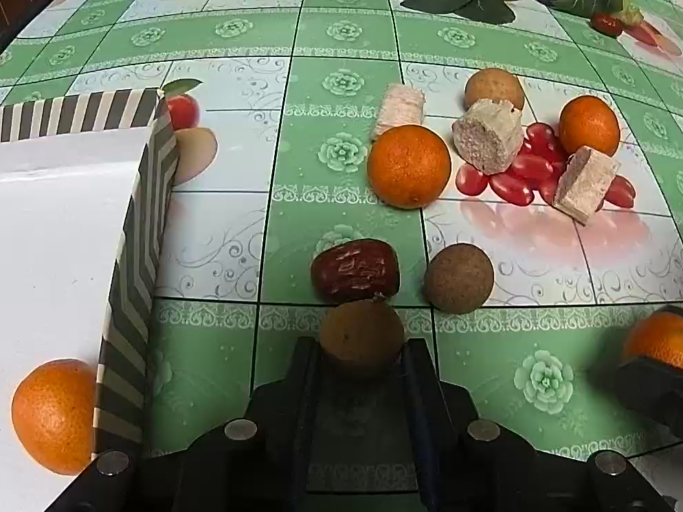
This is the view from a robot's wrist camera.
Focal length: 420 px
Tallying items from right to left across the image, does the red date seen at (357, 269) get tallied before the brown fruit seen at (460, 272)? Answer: no
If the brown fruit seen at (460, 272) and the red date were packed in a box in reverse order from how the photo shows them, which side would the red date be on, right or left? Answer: right
